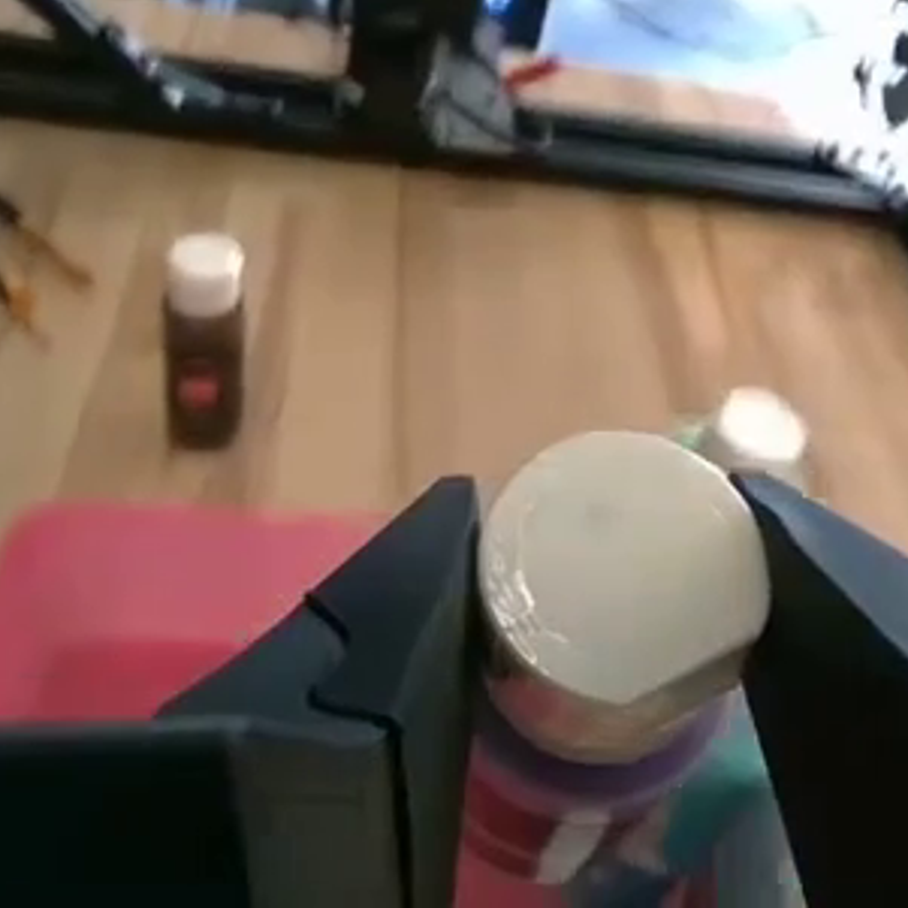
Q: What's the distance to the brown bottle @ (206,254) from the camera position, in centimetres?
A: 38.2 centimetres
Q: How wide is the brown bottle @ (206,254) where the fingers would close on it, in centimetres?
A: 3.0 centimetres
